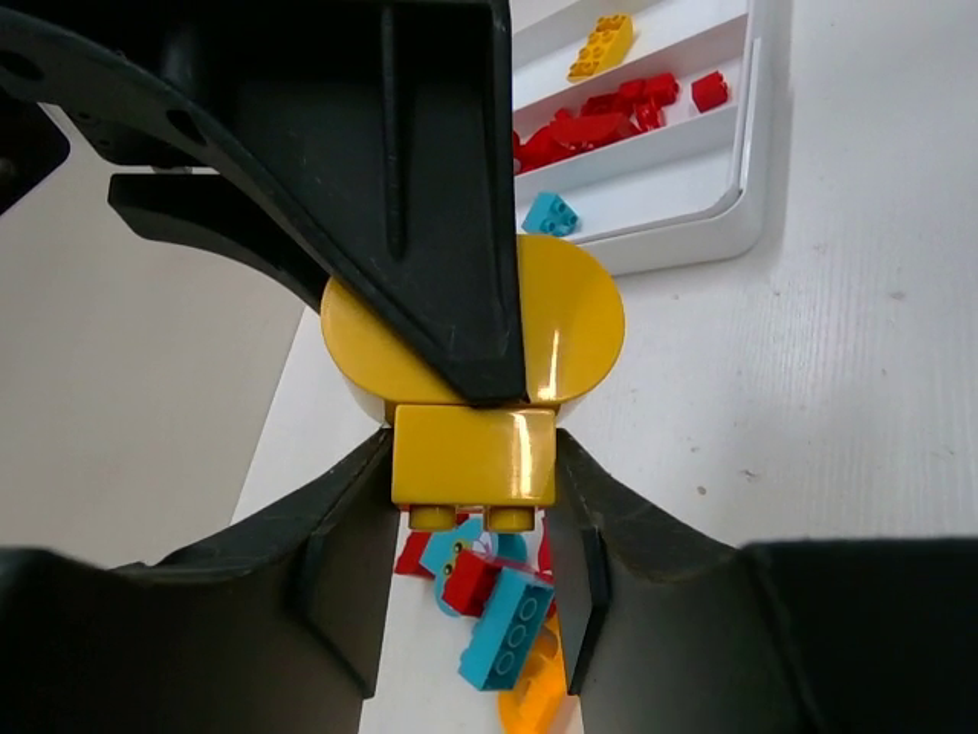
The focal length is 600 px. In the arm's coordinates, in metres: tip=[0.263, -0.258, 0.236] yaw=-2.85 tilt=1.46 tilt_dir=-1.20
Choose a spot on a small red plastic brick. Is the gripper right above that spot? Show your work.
Small red plastic brick: at (711, 90)
Where the gripper would land: (469, 440)
Error right in the picture: about 0.054 m
Error up in the picture: about 0.322 m
Picture right, in the arm's axes = (cos(yaw), sin(yaw)) = (cos(-2.85), sin(-2.85)) = (-0.958, -0.287)
Picture up, in the arm's axes = (-sin(yaw), cos(yaw)) = (0.287, -0.958)
Move = error right * picture right + error up * picture up = 0.054 * (-0.958, -0.287) + 0.322 * (0.287, -0.958) = (0.041, -0.324) m
New position = tip + move = (0.263, -0.258) + (0.041, -0.324) = (0.304, -0.582) m
Distance to move = sqrt(0.041^2 + (-0.324)^2) = 0.327 m
Lined up (within 0.02 m)? 0.327 >= 0.02, so no
